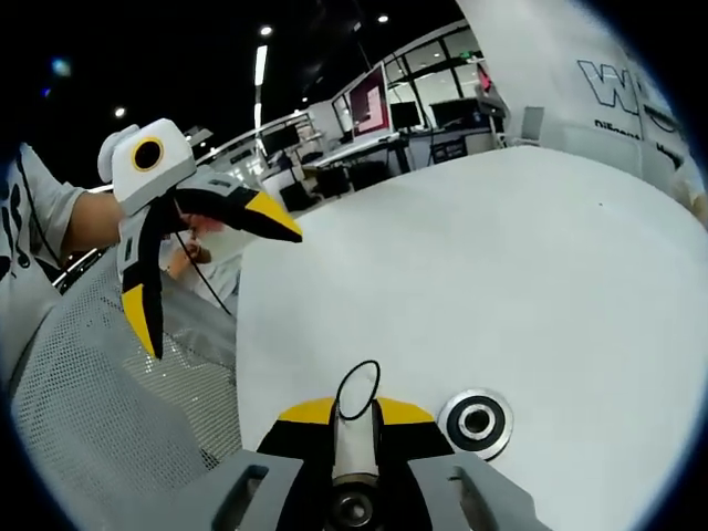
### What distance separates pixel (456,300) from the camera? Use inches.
Approx. 7.3 inches

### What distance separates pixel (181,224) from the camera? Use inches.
Approx. 7.2 inches

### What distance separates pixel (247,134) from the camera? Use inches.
Approx. 118.7 inches

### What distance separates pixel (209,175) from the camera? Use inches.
Approx. 6.1 inches

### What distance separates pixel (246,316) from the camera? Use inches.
Approx. 10.5 inches

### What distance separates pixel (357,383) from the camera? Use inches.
Approx. 6.1 inches

